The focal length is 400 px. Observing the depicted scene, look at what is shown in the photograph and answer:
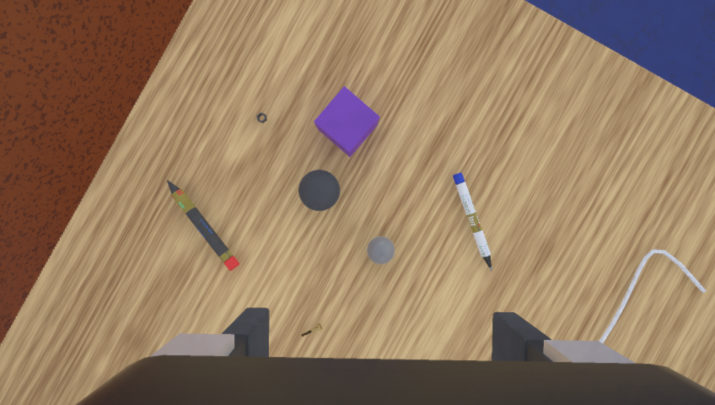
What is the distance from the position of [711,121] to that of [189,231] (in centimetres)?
58.1

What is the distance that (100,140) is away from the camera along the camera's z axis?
0.74m

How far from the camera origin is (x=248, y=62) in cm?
43.5

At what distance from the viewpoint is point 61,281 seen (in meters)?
0.44

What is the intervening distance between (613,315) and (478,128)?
0.824 ft

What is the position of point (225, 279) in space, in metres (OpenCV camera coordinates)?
(-0.143, 0.084, 0.436)

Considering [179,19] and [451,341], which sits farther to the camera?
[179,19]

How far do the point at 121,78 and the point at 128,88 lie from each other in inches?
1.25

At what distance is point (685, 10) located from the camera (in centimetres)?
123.8

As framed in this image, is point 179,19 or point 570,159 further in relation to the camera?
point 179,19

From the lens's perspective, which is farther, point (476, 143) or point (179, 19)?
point (179, 19)

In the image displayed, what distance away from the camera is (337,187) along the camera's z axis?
0.41 meters

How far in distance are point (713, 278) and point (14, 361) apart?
2.515 ft

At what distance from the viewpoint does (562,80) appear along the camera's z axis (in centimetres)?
43.7

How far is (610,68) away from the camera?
0.44 m

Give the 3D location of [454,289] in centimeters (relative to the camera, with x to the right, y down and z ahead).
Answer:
(10.6, 9.5, 43.7)

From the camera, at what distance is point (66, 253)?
1.428ft

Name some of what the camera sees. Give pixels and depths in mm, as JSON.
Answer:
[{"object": "ball", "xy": [380, 250], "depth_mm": 407}, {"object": "marker", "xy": [203, 227], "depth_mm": 423}, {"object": "pen", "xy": [472, 218], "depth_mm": 427}, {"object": "block", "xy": [346, 121], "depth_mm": 390}, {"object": "nut", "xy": [258, 117], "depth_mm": 431}, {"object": "bolt", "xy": [317, 327], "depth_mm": 432}]
